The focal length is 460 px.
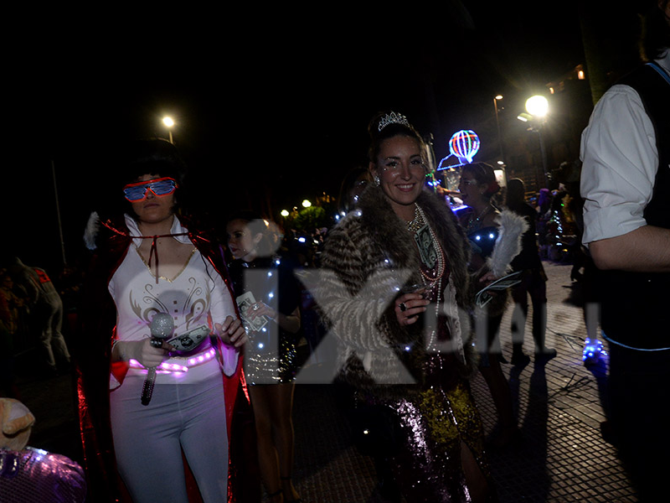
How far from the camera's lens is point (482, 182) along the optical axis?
422 centimetres

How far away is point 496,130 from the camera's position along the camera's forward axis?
35.3 metres

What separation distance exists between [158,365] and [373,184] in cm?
141

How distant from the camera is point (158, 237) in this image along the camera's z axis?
8.28ft

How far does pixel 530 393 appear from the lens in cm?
481

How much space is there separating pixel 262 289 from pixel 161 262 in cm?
112

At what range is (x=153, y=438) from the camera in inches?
88.2

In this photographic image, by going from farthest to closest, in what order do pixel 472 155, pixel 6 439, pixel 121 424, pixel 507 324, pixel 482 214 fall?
pixel 472 155 → pixel 507 324 → pixel 482 214 → pixel 121 424 → pixel 6 439

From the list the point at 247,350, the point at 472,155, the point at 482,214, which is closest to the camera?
the point at 247,350

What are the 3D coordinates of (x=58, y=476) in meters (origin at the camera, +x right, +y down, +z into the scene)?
(-1.16, 0.94, 1.95)

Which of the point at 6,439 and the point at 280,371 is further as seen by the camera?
the point at 280,371

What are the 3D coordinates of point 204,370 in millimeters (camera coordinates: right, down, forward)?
(-671, 611, 2375)

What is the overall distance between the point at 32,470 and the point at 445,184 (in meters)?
14.2

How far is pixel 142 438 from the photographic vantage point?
7.33 feet

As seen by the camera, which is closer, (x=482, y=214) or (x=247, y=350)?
(x=247, y=350)

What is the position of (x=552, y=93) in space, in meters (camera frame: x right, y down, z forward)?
(13.20, -9.59, 27.49)

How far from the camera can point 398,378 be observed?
2.07m

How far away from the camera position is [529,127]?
3242 centimetres

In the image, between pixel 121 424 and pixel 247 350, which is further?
pixel 247 350

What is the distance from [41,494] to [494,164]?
31520mm

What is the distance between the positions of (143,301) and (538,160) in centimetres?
3521

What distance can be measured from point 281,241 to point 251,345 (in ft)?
3.19

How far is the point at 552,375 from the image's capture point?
17.1 feet
